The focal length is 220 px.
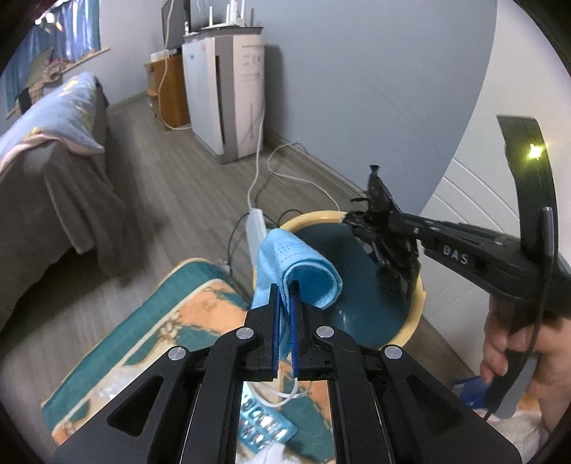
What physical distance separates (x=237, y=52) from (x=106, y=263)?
84.3 centimetres

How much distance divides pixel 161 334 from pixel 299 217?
0.937 feet

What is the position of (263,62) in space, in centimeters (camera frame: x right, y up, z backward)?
(-9.0, 68.5, -67.2)

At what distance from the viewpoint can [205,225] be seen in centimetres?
69.3

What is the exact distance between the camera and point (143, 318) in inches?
10.12

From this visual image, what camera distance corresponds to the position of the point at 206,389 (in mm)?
46

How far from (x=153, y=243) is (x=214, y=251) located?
0.743 feet

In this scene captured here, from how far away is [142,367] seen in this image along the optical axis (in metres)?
0.219

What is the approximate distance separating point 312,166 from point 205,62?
1.963 feet

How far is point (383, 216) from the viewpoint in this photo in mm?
200

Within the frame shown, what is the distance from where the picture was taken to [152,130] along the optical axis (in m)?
1.192

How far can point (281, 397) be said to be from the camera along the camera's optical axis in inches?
8.60

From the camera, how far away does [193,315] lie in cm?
27.7

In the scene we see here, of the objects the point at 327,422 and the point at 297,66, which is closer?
the point at 327,422

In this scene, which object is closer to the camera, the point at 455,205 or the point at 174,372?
the point at 174,372

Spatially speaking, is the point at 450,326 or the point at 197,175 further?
the point at 197,175

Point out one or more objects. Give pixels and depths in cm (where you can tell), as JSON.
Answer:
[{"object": "blister pack", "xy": [264, 424]}, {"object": "light blue face mask", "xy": [292, 267], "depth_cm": 10.3}, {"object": "trash bin", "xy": [415, 314], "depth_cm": 26.6}, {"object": "power strip", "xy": [256, 228], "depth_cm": 60.8}]

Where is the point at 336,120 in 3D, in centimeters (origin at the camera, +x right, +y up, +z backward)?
(17.1, 39.0, -65.7)
